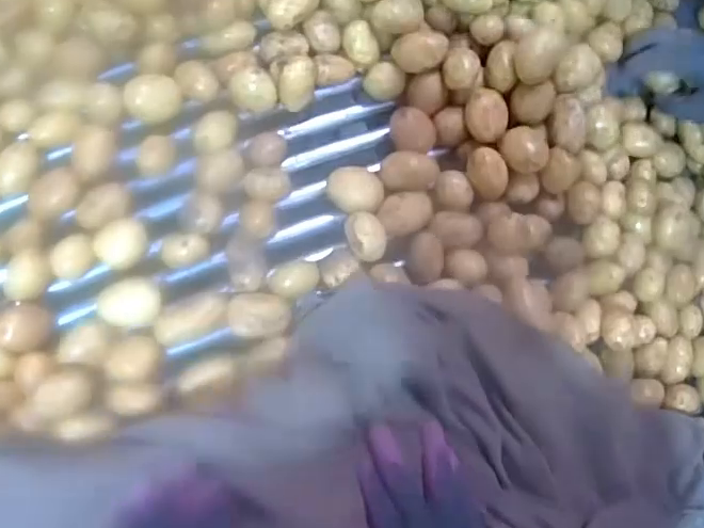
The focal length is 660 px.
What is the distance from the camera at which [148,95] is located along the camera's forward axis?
1.647 ft

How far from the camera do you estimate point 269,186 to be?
51.4 centimetres

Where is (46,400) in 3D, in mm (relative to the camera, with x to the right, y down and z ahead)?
(-226, 98, 442)

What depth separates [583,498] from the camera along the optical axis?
1.646 ft

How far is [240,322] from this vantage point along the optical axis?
0.496m

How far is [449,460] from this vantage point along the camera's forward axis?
0.487 metres

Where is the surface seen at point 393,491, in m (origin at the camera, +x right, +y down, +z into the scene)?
(0.034, 0.170, 0.474)

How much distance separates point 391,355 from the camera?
0.493m

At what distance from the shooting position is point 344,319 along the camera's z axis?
0.494 meters

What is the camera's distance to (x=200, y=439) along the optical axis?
1.474 ft

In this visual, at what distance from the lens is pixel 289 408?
18.54 inches
